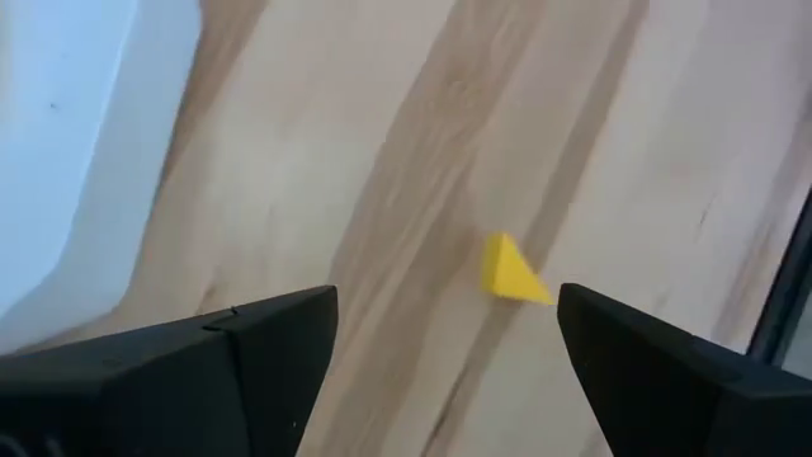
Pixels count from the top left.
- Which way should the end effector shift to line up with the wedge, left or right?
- right
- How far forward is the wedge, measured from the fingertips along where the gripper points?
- around 3.1 inches
